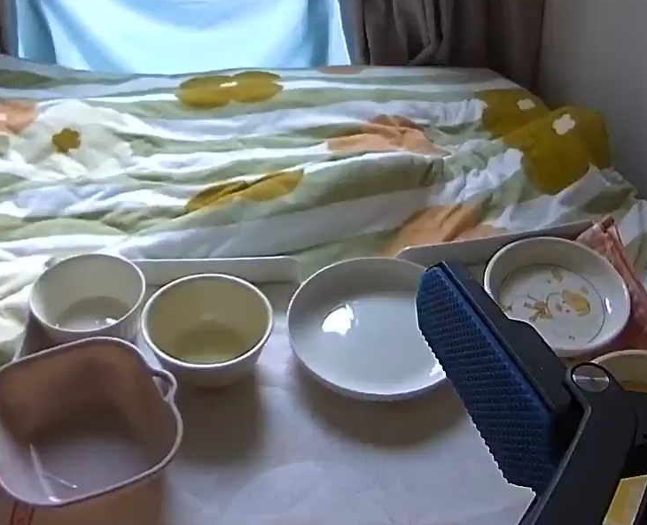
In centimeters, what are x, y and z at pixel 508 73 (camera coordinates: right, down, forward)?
(60.5, -54.8, 158.8)

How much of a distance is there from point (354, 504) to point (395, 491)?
38 mm

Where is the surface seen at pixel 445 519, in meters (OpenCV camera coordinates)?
(0.114, 0.225, 0.428)

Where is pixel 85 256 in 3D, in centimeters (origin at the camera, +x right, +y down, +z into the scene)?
(-24.8, 0.1, 54.1)

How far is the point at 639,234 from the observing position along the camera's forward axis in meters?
0.946

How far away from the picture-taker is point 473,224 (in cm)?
100.5

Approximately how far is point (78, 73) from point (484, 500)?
4.938 ft

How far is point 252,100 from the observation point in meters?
1.280

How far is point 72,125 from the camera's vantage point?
1.139 metres

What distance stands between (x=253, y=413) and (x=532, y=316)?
32.0 centimetres

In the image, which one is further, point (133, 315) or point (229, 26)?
point (229, 26)

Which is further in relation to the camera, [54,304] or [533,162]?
[533,162]

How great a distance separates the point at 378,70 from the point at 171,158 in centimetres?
68.6

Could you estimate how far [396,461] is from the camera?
1.535 feet

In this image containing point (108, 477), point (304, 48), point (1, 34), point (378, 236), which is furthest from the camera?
point (304, 48)

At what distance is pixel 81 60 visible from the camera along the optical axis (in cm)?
147.6

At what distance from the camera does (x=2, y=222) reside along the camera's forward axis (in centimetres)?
92.8

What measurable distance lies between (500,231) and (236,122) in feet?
2.128

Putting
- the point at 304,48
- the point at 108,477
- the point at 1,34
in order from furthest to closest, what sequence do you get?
1. the point at 304,48
2. the point at 1,34
3. the point at 108,477

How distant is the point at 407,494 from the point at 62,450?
11.69 inches

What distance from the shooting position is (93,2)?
53.78 inches

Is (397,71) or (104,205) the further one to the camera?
(397,71)

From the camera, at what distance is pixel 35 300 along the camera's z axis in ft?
1.608
